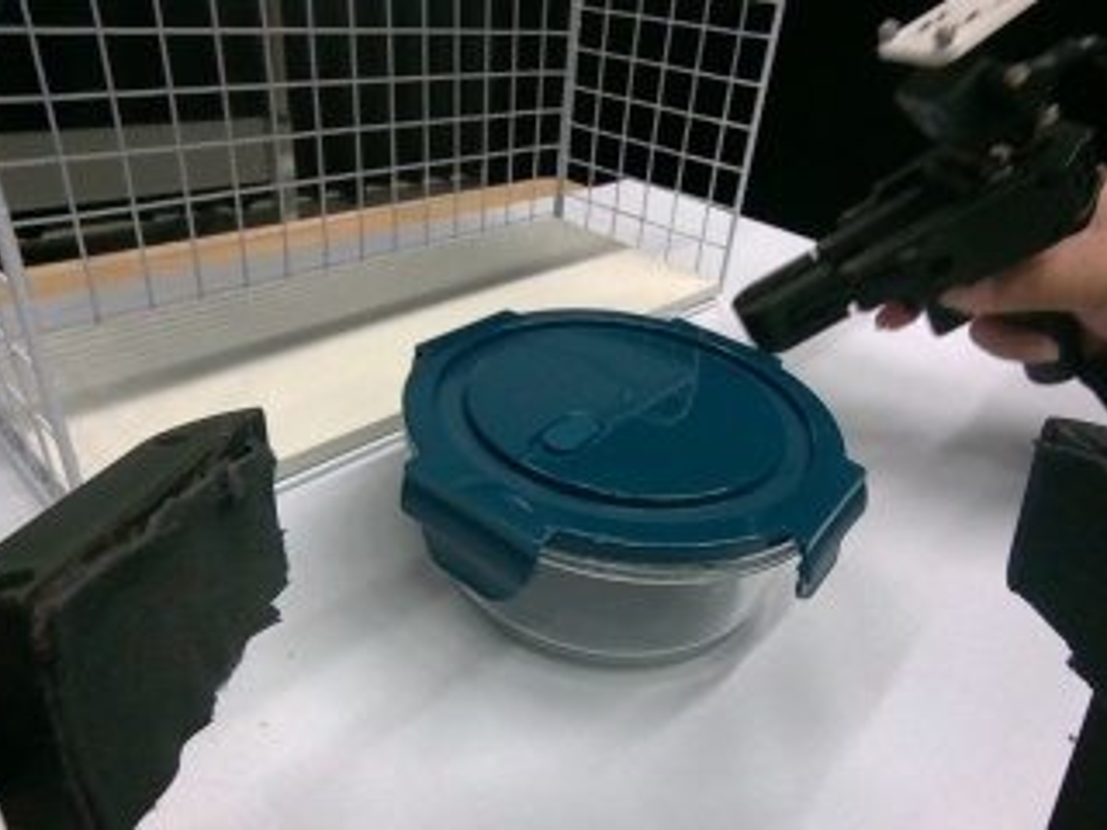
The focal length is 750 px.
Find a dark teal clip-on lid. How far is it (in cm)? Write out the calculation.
Position in the image: (627, 444)
Edges: (413, 454), (842, 454)
Apparent size = 842 - 413 = 429 px
Actual size ≈ 13.5 cm
Depth = focal length × actual size / apparent size = 750 × 13.5 / 429 = 23.6 cm
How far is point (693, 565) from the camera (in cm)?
19.7
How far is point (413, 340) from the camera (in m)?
0.387
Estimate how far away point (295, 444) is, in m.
0.302
